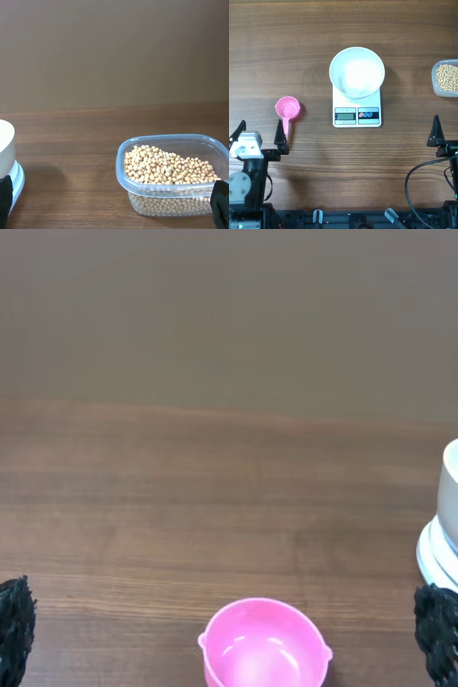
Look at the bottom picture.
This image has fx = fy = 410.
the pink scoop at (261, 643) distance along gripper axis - 121 mm
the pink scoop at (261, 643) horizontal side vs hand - right
